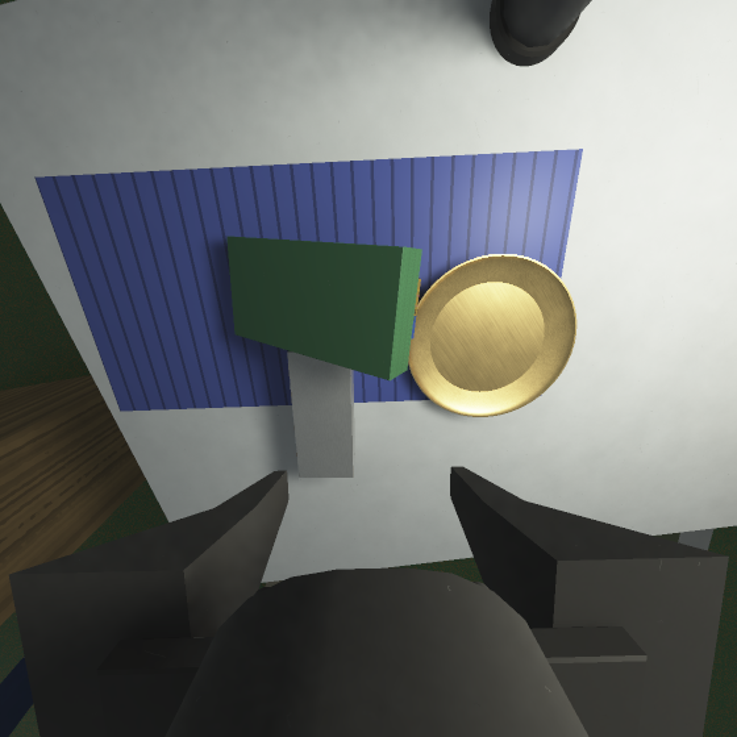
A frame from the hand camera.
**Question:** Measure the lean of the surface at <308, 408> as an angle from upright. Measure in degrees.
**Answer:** 90

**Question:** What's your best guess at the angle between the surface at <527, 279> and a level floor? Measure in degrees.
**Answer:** 19

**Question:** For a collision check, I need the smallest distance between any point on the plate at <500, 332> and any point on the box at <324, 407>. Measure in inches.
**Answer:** 3

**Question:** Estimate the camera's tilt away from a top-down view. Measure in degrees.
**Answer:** 20

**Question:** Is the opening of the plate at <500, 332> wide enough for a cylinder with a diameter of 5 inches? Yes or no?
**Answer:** Yes.

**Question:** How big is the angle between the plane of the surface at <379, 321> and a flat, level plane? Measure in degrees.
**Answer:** 32

